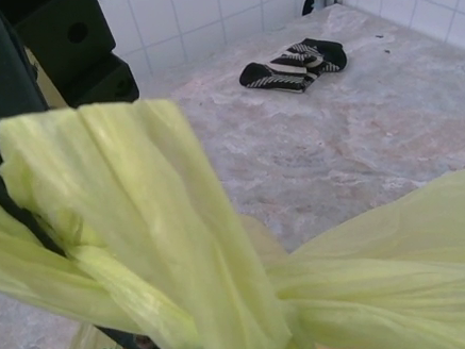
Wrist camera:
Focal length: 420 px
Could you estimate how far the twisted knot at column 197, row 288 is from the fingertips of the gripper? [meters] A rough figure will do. 0.03 metres
